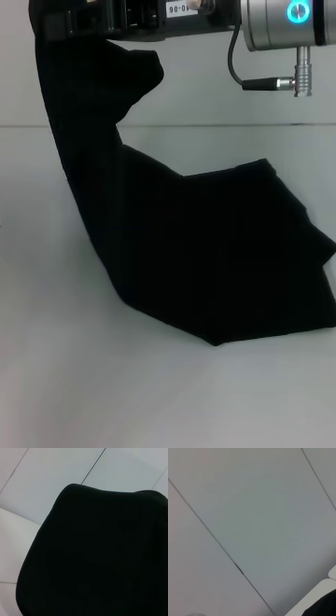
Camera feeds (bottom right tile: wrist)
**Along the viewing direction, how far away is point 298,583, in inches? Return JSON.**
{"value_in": 29.5}

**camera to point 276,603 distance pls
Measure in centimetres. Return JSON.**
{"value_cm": 73.3}

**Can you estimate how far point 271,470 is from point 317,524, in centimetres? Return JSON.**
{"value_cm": 25.0}

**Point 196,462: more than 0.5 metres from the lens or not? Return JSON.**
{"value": true}

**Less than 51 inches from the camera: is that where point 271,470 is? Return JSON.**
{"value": true}

